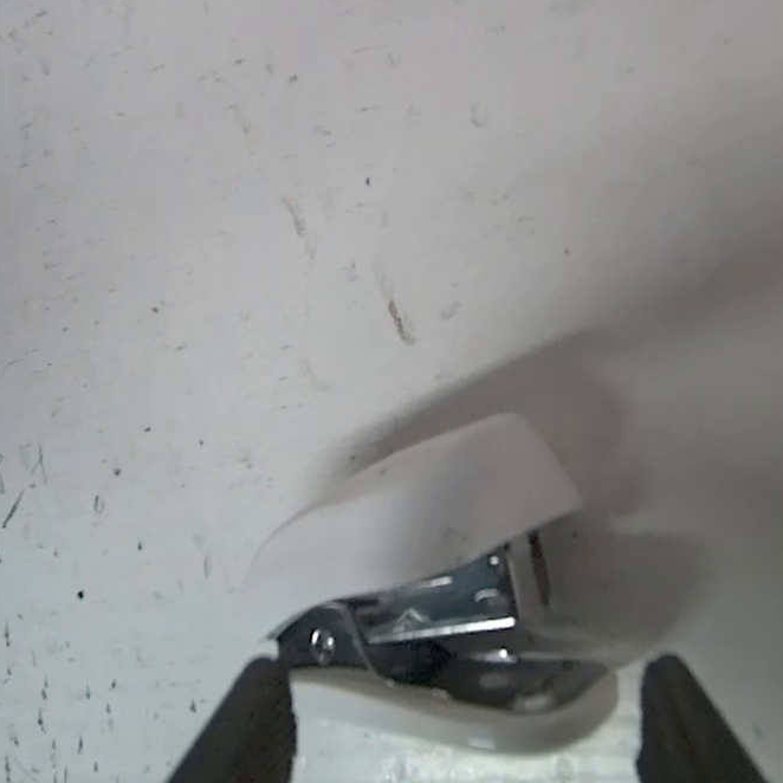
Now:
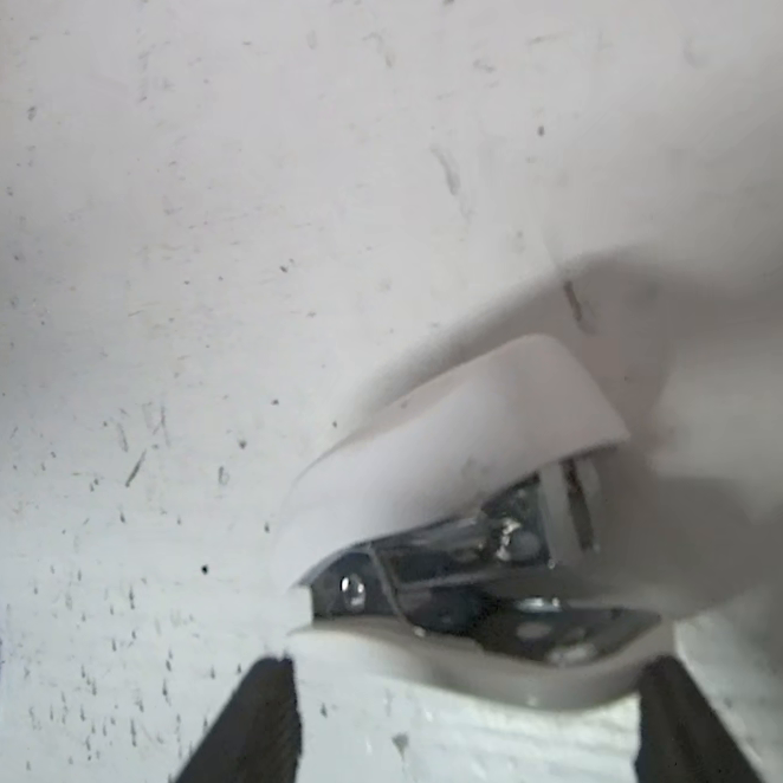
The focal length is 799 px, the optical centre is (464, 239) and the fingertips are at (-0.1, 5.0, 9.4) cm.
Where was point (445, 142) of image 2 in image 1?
[292, 193]
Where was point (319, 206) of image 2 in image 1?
[187, 252]
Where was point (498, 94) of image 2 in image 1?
[334, 153]
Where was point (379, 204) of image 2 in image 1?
[238, 248]
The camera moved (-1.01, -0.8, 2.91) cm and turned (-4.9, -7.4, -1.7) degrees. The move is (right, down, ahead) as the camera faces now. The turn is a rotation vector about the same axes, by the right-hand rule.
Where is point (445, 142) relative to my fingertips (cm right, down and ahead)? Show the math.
Match in image 1: (292, 193)
Lens distortion: small
Corrected for the turn = (292, 193) rotated by (4.9, 7.4, 1.7) degrees = (399, 122)
Disparity in x = 399 - 445 = -46 px
Pixels from centre = 399 - 464 = -65 px
Depth = (focal length * move right - pixels from centre * move ahead) / disparity = (799 * (-1.01) - (-65) * 2.91) / (-46) = (-806.99 - (-189.15)) / (-46) = -617.84 / (-46) = 13.4 cm
Right of the camera = (x - centre x) * depth / focal length = (445 - 464) * 13.4 / 799 = -0.3 cm
Down from the camera = (y - centre y) * depth / focal length = (142 - 239) * 13.4 / 799 = -1.6 cm
Offset = (right, down, depth) - fingertips = (-0.3, -1.6, 13.4) - (-0.1, 5.0, 9.4) = (-0.2, -6.6, 4.0) cm
Would the fingertips close on that exact spot? no
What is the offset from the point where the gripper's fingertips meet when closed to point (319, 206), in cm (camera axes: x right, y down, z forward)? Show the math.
Match in image 1: (187, 252)
Lens distortion: small, but non-square pixels can throw off triangulation
Depth: about 15.0 cm
Right of the camera = (x - centre x) * depth / focal length = (319 - 464) * 15.0 / 799 = -2.7 cm
Down from the camera = (y - centre y) * depth / focal length = (206 - 239) * 15.0 / 799 = -0.6 cm
Offset = (right, down, depth) - fingertips = (-2.7, -0.6, 15.0) - (-0.1, 5.0, 9.4) = (-2.6, -5.6, 5.6) cm
Would the fingertips close on that exact spot? no
